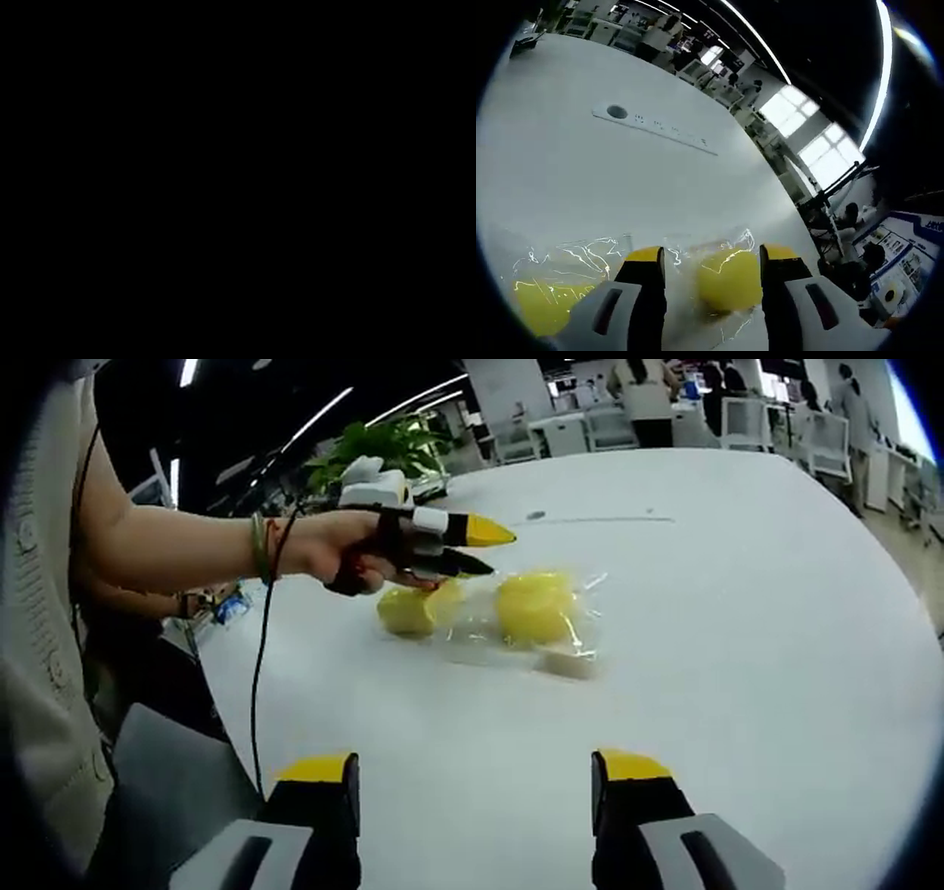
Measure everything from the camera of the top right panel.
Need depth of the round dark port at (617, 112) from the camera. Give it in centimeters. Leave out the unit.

22.4

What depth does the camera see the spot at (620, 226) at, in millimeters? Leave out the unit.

128

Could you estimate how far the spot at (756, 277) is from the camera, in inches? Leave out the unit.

5.9

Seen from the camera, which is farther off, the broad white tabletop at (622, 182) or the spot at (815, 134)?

spot at (815, 134)

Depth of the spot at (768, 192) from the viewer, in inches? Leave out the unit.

19.0

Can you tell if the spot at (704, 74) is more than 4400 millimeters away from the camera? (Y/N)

N

